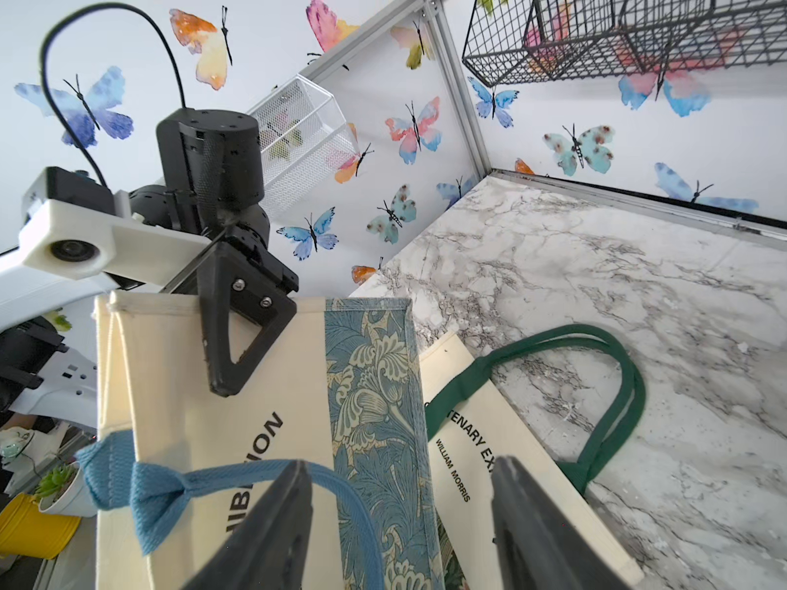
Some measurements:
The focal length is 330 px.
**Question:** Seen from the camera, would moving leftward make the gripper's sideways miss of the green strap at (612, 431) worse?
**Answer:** yes

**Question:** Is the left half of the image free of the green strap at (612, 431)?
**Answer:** yes

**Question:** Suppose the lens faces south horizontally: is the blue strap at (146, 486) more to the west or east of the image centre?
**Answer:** east

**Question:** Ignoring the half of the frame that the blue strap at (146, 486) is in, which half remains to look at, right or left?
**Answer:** right

